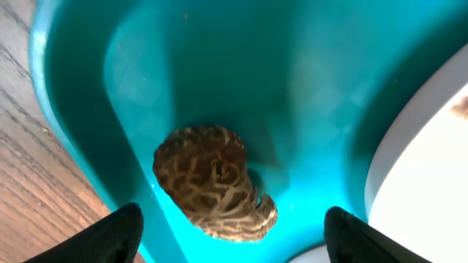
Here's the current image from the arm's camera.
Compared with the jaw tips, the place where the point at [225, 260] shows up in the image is lower.
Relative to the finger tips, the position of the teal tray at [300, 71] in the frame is higher.
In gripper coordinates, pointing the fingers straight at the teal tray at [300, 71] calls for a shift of 2.6 cm right and 5.3 cm up.
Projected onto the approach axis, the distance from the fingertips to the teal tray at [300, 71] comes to 2.2 cm.
